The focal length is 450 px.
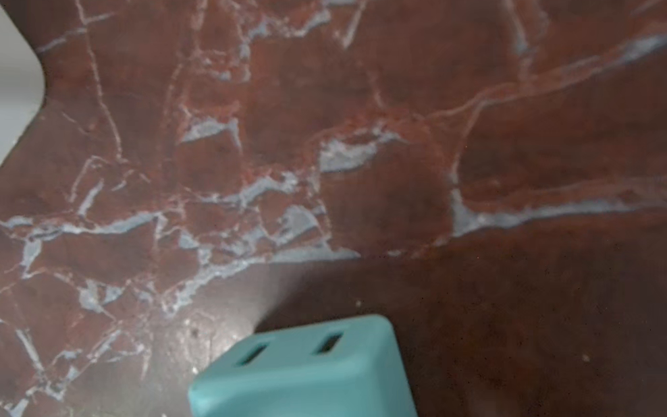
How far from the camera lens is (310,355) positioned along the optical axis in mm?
89

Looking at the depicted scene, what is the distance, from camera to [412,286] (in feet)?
0.326

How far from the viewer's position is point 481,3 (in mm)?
85

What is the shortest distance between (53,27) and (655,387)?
0.157 m

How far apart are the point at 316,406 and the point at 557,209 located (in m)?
0.057

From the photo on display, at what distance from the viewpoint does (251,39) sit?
0.101 m

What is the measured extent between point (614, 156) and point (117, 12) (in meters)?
0.114

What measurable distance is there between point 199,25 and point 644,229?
10.1 cm

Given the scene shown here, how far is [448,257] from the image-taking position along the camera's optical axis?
3.76 inches

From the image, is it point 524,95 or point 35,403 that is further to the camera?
point 35,403

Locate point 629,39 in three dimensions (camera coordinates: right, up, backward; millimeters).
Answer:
(53, 28, -78)

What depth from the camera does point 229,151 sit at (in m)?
0.108

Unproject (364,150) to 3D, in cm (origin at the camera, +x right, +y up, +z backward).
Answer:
(0.7, 1.2, -9.7)

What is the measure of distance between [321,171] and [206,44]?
0.039 m

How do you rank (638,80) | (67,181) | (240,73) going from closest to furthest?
(638,80) < (240,73) < (67,181)

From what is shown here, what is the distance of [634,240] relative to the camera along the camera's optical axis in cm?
8.3

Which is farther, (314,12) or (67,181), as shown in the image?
(67,181)

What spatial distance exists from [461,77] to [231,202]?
0.059m

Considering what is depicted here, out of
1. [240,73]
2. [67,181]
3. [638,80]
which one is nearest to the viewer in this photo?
[638,80]

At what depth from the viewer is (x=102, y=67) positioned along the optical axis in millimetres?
116

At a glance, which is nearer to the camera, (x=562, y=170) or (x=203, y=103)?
(x=562, y=170)

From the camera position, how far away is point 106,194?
0.123 m

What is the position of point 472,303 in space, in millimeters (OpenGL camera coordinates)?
(30, -19, -96)
